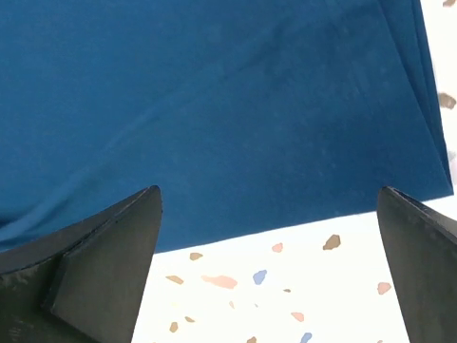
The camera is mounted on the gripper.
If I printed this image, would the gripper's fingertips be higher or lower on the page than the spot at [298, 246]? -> higher
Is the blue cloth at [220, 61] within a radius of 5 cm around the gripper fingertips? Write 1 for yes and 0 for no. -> 0
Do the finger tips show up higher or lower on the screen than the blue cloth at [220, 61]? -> lower
